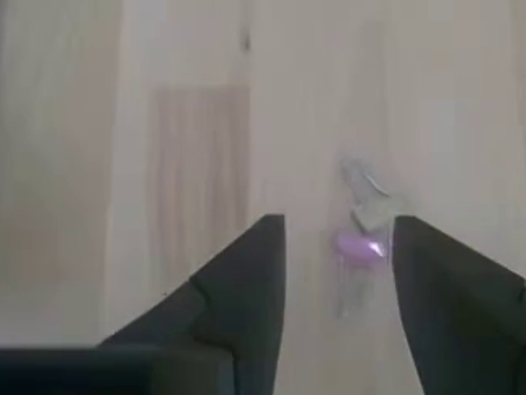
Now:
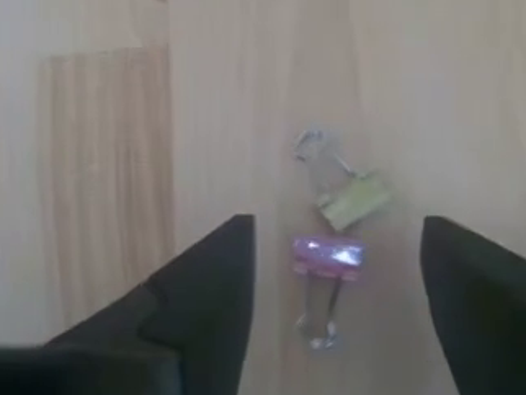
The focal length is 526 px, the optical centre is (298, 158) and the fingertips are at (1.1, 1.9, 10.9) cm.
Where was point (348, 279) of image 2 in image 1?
[372, 268]
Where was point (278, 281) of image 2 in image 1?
[323, 266]
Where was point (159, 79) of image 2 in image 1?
[241, 111]
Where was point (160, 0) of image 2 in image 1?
[246, 52]
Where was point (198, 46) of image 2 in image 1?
[272, 89]
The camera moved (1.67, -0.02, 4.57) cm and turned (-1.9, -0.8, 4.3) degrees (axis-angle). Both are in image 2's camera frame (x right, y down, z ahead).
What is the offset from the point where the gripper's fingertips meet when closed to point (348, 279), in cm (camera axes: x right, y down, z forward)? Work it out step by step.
In image 1: (372, 268)
Lens distortion: small
Corrected for the turn = (372, 268) rotated by (1.9, 0.8, -4.3) degrees = (386, 244)
Shift in x = 386 - 348 = 38 px
Pixels from centre = 386 - 298 = 88 px
Depth = (focal length · move right - pixels from centre · move ahead) / shift = (526 · 1.67 - 88 · 4.57) / 38 = (878.42 - 402.16) / 38 = 476.26 / 38 = 12.5 cm
Right of the camera = (x - centre x) · depth / focal length = (348 - 298) · 12.5 / 526 = 1.2 cm
Down from the camera = (y - centre y) · depth / focal length = (279 - 158) · 12.5 / 526 = 2.9 cm
Offset = (right, down, depth) - fingertips = (1.2, 2.9, 12.5) - (1.1, 1.9, 10.9) = (0.1, 1.0, 1.6) cm
Would closing now pinch that exact spot? maybe
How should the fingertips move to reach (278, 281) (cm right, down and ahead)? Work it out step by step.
In image 1: (323, 266)
Lens distortion: small
Corrected for the turn = (323, 266) rotated by (1.9, 0.8, -4.3) degrees = (338, 246)
Shift in x = 338 - 278 = 60 px
Pixels from centre = 338 - 298 = 40 px
Depth = (focal length · move right - pixels from centre · move ahead) / shift = (526 · 1.67 - 40 · 4.57) / 60 = (878.42 - 182.8) / 60 = 695.62 / 60 = 11.6 cm
Right of the camera = (x - centre x) · depth / focal length = (278 - 298) · 11.6 / 526 = -0.4 cm
Down from the camera = (y - centre y) · depth / focal length = (281 - 158) · 11.6 / 526 = 2.7 cm
Offset = (right, down, depth) - fingertips = (-0.4, 2.7, 11.6) - (1.1, 1.9, 10.9) = (-1.5, 0.8, 0.7) cm
Would closing now pinch that exact spot? maybe
